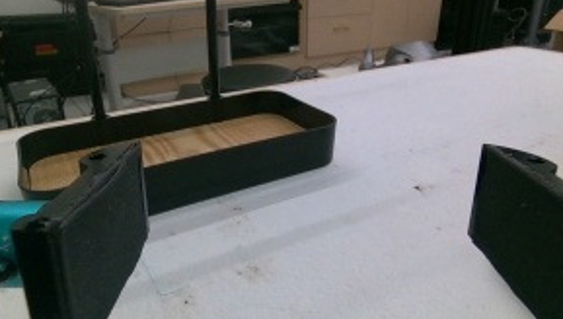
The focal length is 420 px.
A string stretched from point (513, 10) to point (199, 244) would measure 373.1 cm.
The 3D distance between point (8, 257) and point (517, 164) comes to 9.6 cm.
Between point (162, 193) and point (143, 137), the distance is 9.8 cm.
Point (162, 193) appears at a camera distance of 23.9 cm.
